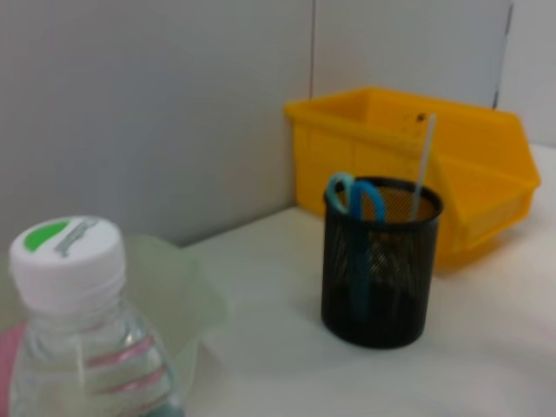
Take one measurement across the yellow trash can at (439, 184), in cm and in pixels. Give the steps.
Real size ≈ 24.3 cm
Opposite edges: (292, 158), (531, 201)
Size in the image = √((531 − 292)² + (201 − 158)²) = 243 px
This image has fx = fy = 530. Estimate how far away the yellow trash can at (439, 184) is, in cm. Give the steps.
Distance from the camera = focal length × real size / size in the image = 530 × 24.3 / 243 = 53.0 cm
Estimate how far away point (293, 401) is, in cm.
34.9
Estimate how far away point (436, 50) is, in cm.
72.5
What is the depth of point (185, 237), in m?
0.522
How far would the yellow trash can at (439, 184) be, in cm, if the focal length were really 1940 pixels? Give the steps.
Distance from the camera = focal length × real size / size in the image = 1940 × 24.3 / 243 = 194.0 cm
